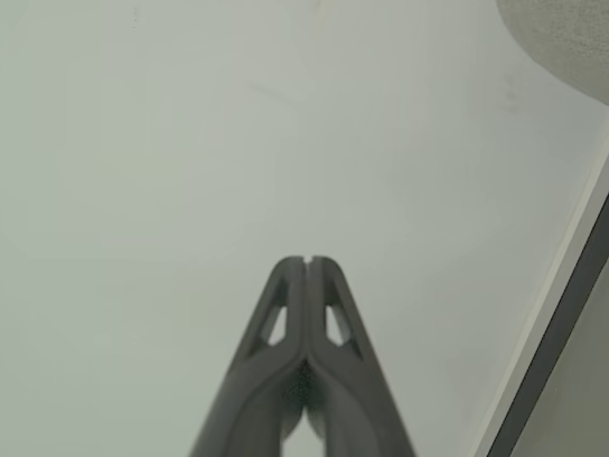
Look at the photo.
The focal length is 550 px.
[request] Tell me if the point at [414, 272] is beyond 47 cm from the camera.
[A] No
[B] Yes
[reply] B
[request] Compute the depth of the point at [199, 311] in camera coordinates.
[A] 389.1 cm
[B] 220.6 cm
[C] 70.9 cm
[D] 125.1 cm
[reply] C
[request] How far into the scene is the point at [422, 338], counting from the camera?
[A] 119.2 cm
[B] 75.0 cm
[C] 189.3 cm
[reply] B
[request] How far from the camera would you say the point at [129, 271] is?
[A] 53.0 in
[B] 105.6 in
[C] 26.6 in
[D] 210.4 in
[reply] C
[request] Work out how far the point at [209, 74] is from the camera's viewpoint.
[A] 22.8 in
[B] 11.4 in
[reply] A
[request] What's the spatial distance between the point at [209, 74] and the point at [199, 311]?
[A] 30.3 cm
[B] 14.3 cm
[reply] A
